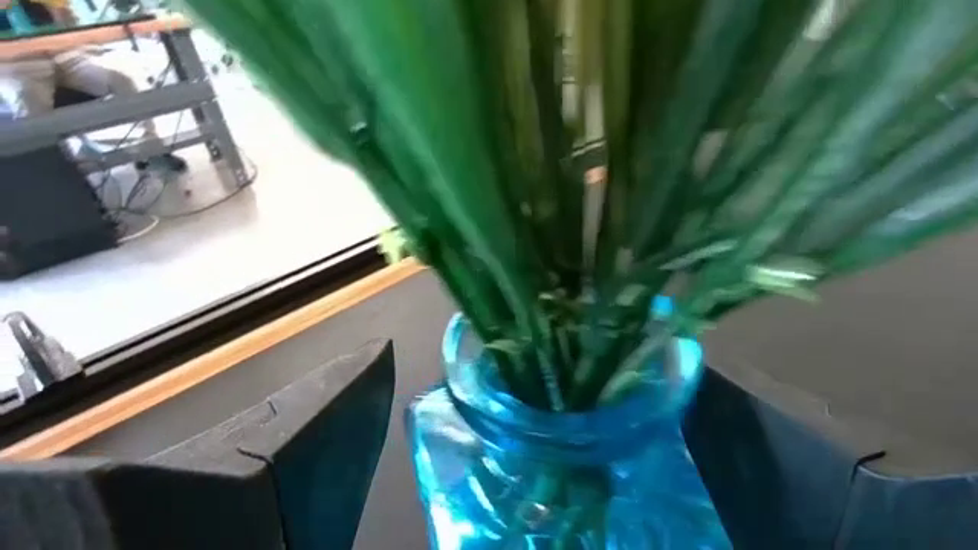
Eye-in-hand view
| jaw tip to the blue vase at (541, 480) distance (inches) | 0.9 |
